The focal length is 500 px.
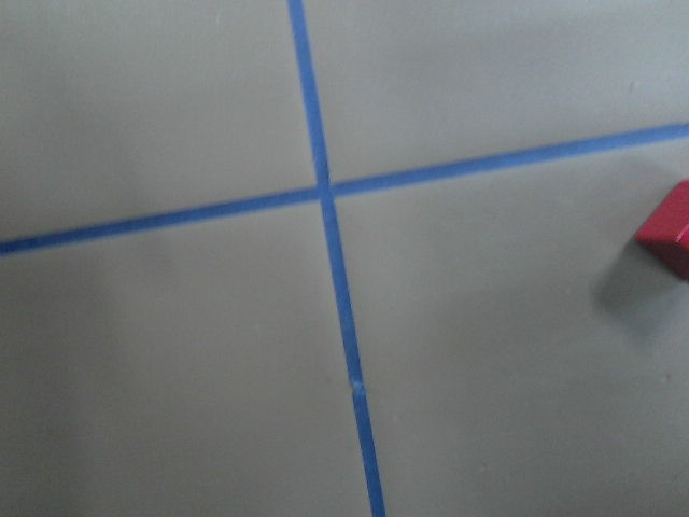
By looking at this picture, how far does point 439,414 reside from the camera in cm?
34.7

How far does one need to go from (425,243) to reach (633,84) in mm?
168

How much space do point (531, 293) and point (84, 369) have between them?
0.317 m

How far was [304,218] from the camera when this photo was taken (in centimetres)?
34.1

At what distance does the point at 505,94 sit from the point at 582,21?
0.218 ft

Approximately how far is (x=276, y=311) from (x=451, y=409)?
139 mm

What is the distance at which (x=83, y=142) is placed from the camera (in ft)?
1.131

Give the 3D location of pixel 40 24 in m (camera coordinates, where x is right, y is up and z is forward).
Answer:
(-0.208, 0.162, 0.340)

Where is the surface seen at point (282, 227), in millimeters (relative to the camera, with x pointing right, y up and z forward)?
(-43, 23, 342)

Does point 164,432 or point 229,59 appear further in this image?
point 164,432

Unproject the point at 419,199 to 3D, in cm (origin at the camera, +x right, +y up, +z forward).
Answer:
(5.0, 4.1, 33.6)

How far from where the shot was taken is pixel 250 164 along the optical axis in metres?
0.340

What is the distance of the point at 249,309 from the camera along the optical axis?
1.142 feet

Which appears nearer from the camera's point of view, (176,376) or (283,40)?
(283,40)

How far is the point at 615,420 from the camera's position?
13.43 inches

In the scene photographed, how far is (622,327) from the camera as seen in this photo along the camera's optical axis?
33.6 centimetres

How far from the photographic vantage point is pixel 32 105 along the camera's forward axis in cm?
34.5

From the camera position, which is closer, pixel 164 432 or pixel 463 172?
pixel 463 172

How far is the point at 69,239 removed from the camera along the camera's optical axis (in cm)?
35.1

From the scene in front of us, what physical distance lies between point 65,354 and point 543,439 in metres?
0.341

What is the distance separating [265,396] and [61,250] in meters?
0.176
